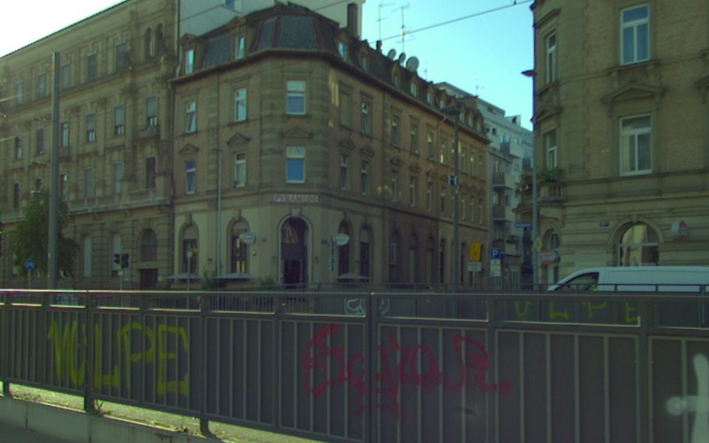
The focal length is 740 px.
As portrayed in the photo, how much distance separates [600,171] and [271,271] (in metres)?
16.5

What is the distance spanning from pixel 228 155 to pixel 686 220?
22665mm

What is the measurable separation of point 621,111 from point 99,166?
32530 mm

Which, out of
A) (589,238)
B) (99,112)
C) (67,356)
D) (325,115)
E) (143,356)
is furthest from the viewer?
(99,112)

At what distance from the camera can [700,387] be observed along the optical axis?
10.3ft

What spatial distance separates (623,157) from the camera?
91.9 ft

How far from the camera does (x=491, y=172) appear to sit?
6388 cm

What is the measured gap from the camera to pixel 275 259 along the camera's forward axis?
123 ft

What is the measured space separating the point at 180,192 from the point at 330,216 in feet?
30.8

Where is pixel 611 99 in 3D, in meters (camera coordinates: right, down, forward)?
(8.93, -4.15, 27.96)

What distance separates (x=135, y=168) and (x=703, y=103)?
3128 cm

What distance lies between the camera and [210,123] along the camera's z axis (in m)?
40.9

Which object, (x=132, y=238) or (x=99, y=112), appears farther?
(x=99, y=112)

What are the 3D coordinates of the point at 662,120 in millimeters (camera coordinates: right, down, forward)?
(10323, -3302, 27116)

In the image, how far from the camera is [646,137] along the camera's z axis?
92.1 feet

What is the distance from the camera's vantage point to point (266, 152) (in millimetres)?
38104

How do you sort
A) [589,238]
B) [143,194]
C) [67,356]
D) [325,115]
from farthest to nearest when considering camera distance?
[143,194] → [325,115] → [589,238] → [67,356]

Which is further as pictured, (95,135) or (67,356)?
(95,135)

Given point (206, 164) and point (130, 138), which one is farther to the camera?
point (130, 138)

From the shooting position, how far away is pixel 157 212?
42819 millimetres

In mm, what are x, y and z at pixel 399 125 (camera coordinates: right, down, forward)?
(2630, -5819, 47549)

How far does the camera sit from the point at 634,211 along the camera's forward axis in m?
27.3

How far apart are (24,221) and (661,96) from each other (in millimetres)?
42265
